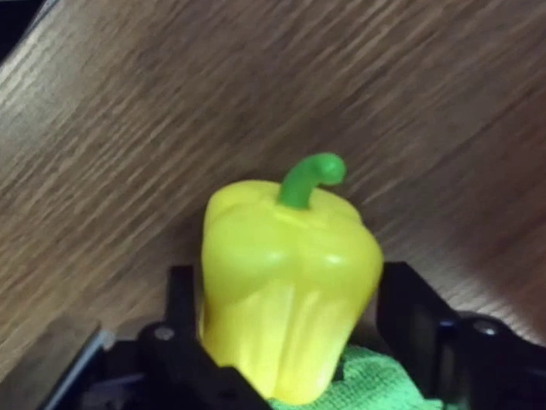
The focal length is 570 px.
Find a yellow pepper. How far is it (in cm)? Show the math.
Pixel: (286, 283)
Edges: (286, 403), (295, 167)
Size in the image = √((295 - 286)² + (403 - 167)²) = 236 px
Real size ≈ 6.7 cm
Depth = focal length · real size / size in the image = 570 · 6.7 / 236 = 16.2 cm
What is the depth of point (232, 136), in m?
0.163
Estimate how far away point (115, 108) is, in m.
0.161
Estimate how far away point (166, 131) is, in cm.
16.3
